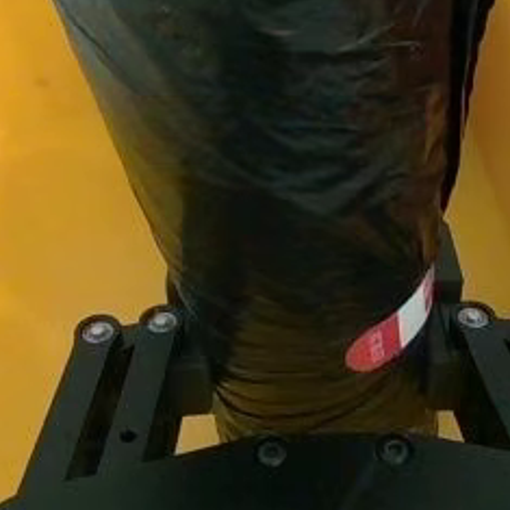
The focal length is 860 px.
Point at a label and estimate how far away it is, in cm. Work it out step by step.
Pixel: (393, 330)
Edge pixels: (353, 370), (432, 296)
Size in the image = √((432 - 353)² + (370 - 296)²) = 108 px
Physical size ≈ 1.8 cm
Distance = focal length · physical size / size in the image = 860 · 1.8 / 108 = 14.3 cm
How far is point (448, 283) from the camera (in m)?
0.156
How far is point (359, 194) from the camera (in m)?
0.112
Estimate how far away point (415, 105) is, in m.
0.107
